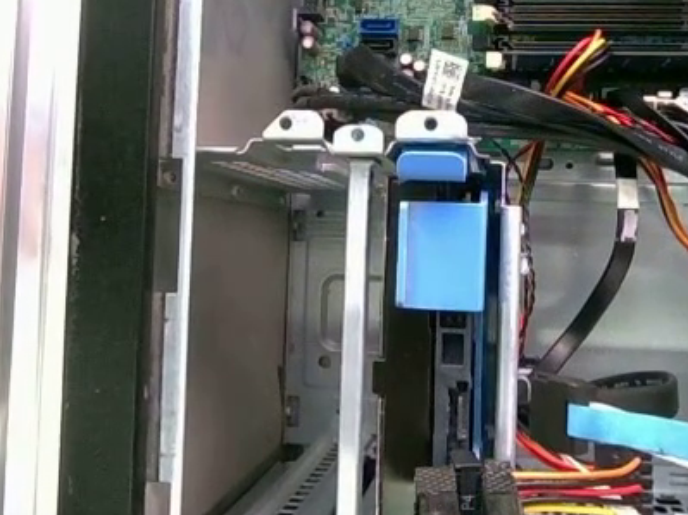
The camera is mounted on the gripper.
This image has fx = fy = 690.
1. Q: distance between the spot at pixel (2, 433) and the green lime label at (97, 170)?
I can't find the green lime label in this picture.
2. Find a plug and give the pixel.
(464, 477)
